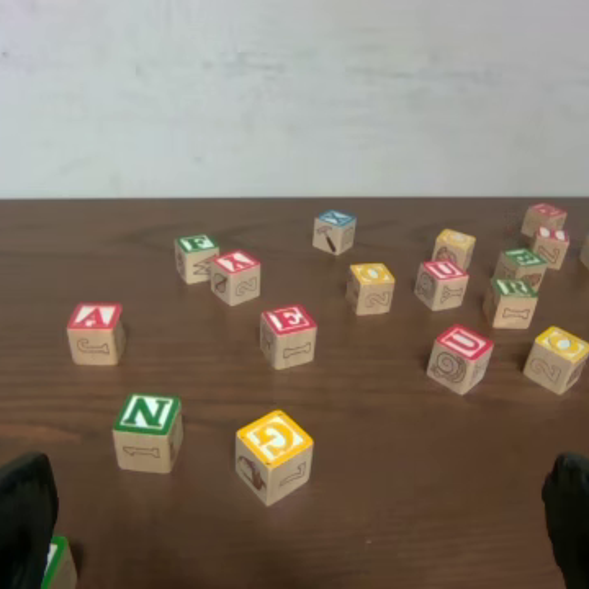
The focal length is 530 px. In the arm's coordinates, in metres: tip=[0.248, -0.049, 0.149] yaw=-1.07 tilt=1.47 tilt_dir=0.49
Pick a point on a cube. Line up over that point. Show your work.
Cube: pixel (272, 442)
Going straight down, the gripper lands: below the image
Error right in the image ≈ -0.001 m
Error up in the image ≈ 0.127 m
Image right, in the arm's axes = (cos(yaw), sin(yaw)) = (cos(-1.07), sin(-1.07)) = (0.480, -0.877)
Image up, in the arm's axes = (-sin(yaw), cos(yaw)) = (0.877, 0.480)
Move = error right × image right + error up × image up = -0.001 × (0.480, -0.877) + 0.127 × (0.877, 0.480) = (0.111, 0.062) m
Target = tip + move = (0.248, -0.049) + (0.111, 0.062) = (0.359, 0.013) m
Distance to move = √(0.111² + 0.062²) = 0.127 m
Lined up before the move (within 0.02 m)? 0.127 ≥ 0.02, so no
